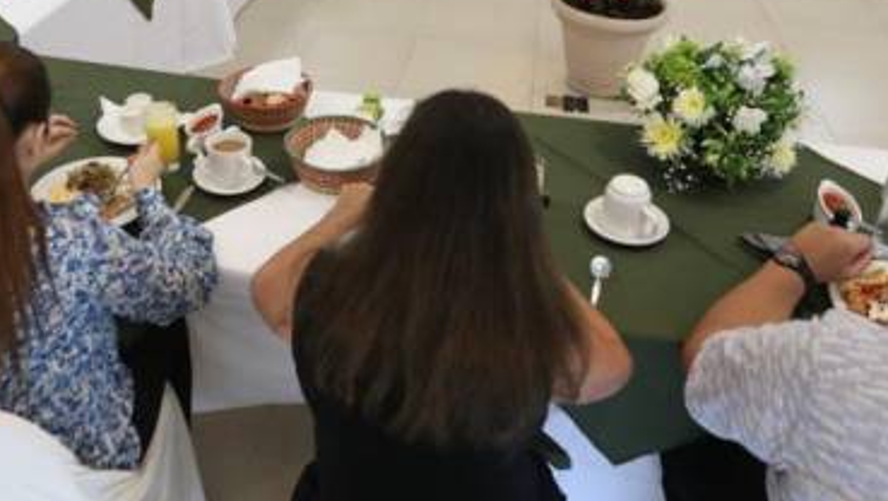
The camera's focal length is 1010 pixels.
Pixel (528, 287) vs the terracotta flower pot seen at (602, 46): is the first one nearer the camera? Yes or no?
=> yes
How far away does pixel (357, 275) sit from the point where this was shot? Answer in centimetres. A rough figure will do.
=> 139cm
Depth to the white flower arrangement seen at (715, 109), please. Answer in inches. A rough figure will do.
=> 75in
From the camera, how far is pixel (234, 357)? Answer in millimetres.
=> 1993mm
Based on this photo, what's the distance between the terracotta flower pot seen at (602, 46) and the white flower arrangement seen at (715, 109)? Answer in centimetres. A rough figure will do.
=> 156cm
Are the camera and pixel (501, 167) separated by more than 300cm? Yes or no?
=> no
